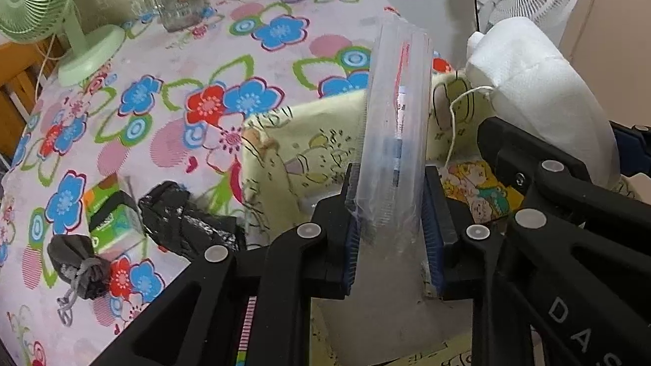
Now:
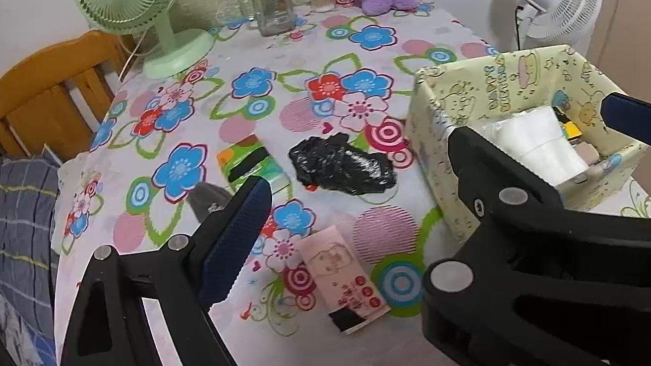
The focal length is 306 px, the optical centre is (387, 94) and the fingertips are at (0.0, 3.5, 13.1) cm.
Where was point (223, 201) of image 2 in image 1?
[75, 260]
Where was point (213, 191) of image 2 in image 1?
[68, 247]
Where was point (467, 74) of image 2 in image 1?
[333, 121]
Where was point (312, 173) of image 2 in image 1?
[155, 235]
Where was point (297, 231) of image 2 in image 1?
[148, 299]
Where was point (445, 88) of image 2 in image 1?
[300, 140]
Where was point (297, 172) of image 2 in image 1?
[143, 229]
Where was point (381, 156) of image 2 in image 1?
[229, 220]
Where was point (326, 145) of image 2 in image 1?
[163, 204]
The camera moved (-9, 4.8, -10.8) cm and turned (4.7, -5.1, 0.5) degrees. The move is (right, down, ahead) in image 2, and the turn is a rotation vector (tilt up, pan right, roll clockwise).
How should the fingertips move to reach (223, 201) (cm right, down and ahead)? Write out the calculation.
In image 1: (75, 260)
Lens distortion: too large to triangulate
Estimated depth ≈ 22.7 cm
Right of the camera ≈ -14.3 cm
Down from the camera ≈ 9.3 cm
Offset = (right, down, depth) - fingertips = (-14.3, 9.3, 22.7) - (0.0, 3.5, 13.1) = (-14.3, 5.8, 9.6) cm
Is that point where the fingertips would close? no
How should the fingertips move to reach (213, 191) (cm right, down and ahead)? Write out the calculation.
In image 1: (68, 247)
Lens distortion: too large to triangulate
Estimated depth ≈ 23.0 cm
Right of the camera ≈ -15.4 cm
Down from the camera ≈ 8.6 cm
Offset = (right, down, depth) - fingertips = (-15.4, 8.6, 23.0) - (0.0, 3.5, 13.1) = (-15.4, 5.1, 9.9) cm
Is that point where the fingertips would close? no
